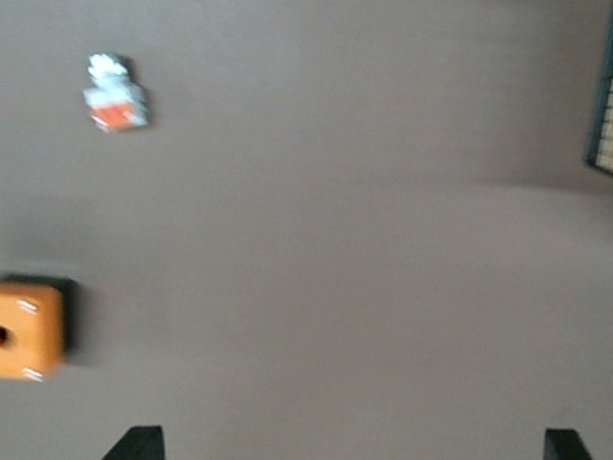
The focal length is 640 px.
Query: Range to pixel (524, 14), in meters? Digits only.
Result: 0.534
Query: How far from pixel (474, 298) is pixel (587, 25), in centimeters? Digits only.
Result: 26.6
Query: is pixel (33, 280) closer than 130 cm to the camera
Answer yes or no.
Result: yes
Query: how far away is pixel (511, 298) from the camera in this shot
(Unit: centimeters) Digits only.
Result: 59.0
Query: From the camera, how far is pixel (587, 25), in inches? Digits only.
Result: 20.8
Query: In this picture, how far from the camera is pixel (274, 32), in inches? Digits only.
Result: 22.5
